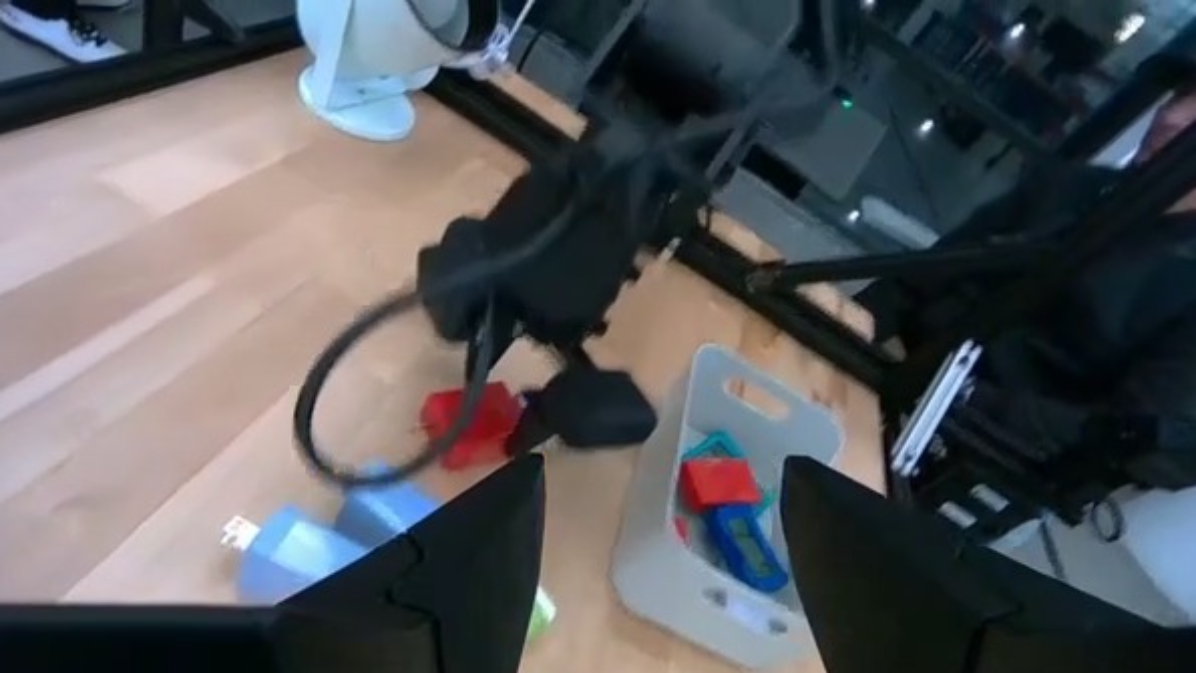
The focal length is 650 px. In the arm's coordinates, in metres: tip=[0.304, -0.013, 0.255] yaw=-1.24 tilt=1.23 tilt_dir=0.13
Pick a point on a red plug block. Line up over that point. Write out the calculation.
Red plug block: pixel (481, 442)
Where the gripper would land: below the picture
Gap right in the picture ~ 0.038 m
Gap up in the picture ~ 0.205 m
Picture right, in the arm's axes = (cos(yaw), sin(yaw)) = (cos(-1.24), sin(-1.24)) = (0.325, -0.946)
Picture up, in the arm's axes = (-sin(yaw), cos(yaw)) = (0.946, 0.325)
Move = gap right * picture right + gap up * picture up = 0.038 * (0.325, -0.946) + 0.205 * (0.946, 0.325) = (0.206, 0.031) m
Goal = tip + move = (0.304, -0.013) + (0.206, 0.031) = (0.510, 0.018) m
Length of the move = sqrt(0.206**2 + 0.031**2) = 0.208 m
Lined up already (within 0.02 m)? 0.208 >= 0.02, so no
